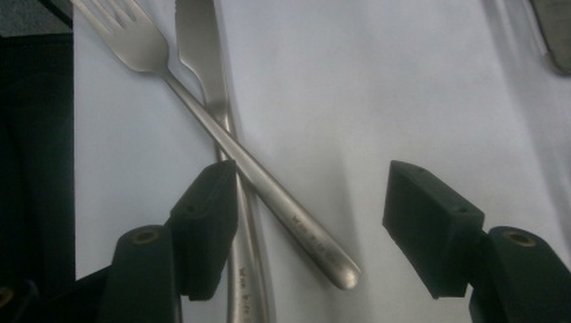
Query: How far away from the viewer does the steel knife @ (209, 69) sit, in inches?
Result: 5.6 inches
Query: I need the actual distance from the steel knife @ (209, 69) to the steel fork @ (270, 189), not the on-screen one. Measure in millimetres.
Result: 66 millimetres
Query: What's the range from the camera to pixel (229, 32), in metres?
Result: 0.147 metres
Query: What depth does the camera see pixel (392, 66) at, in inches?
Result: 5.8 inches
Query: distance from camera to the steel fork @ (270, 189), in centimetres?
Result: 12.8 centimetres
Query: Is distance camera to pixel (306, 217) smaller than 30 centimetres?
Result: Yes
